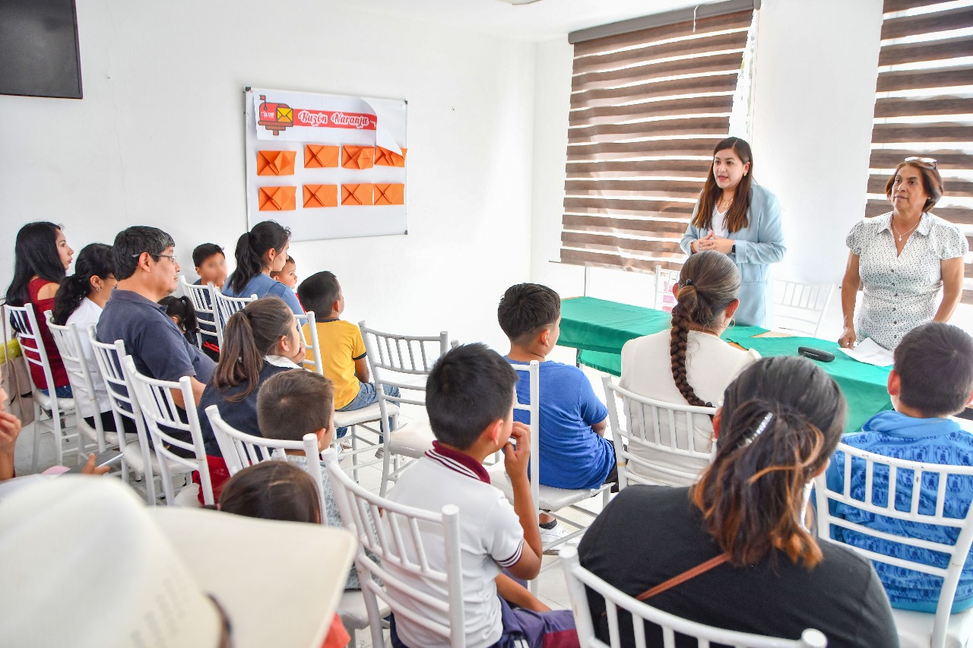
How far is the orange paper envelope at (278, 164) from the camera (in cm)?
418.4
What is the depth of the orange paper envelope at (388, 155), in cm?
475.4
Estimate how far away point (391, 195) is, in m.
4.824
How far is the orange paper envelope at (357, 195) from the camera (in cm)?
462.1
